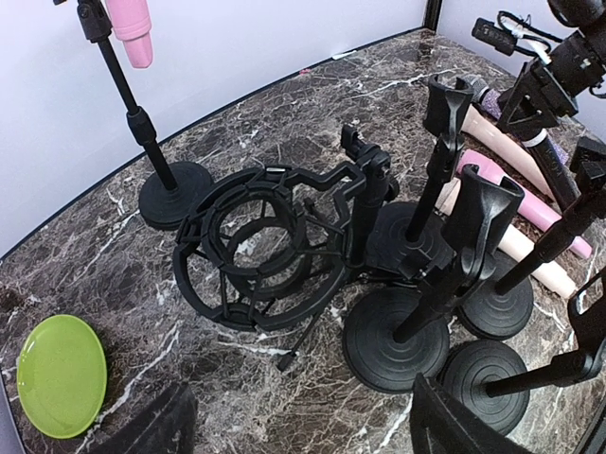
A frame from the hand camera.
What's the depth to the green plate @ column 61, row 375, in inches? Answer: 11.4
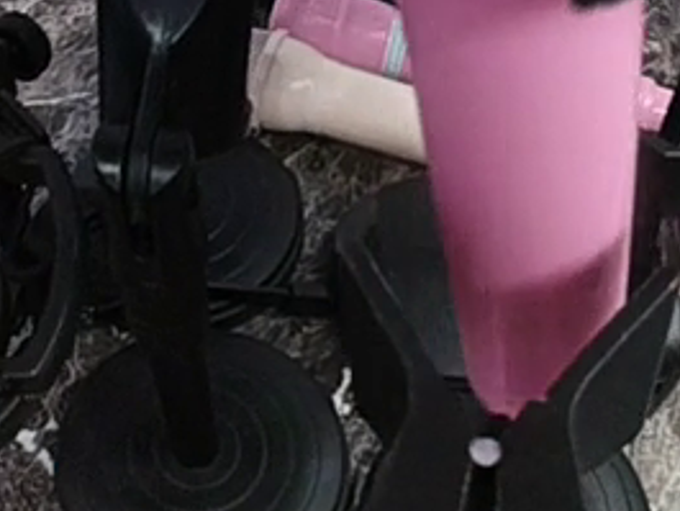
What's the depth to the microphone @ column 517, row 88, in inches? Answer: 4.1
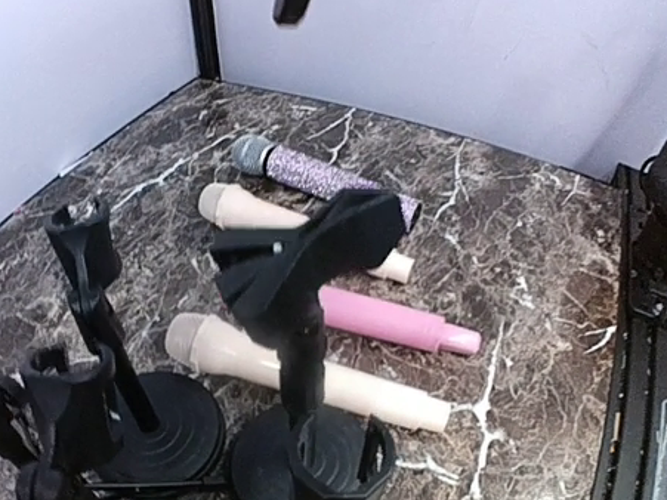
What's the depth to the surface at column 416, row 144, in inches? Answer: 27.0
